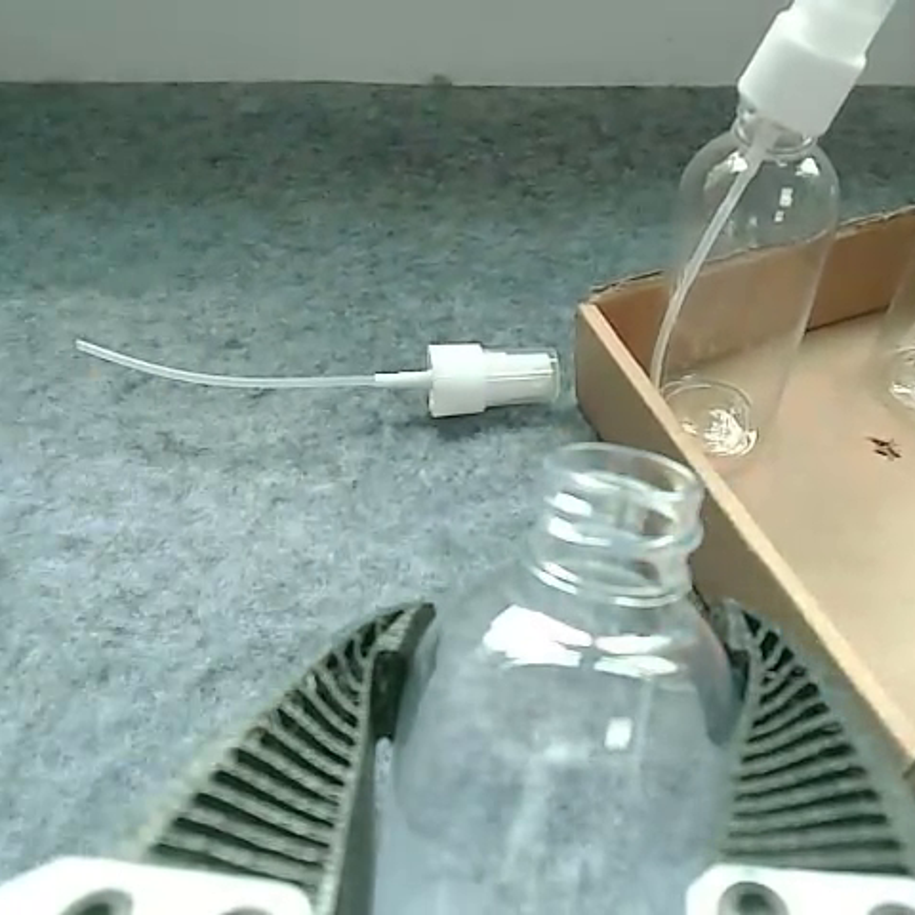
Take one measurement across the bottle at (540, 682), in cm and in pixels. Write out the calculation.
Physical span ≈ 4.2 cm
Edge pixels: (413, 673), (738, 698)
Apparent span = √((738 - 413)² + (698 - 673)²) = 326 px
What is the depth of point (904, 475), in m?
0.27
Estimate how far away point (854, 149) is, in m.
0.40
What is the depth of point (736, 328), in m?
0.23
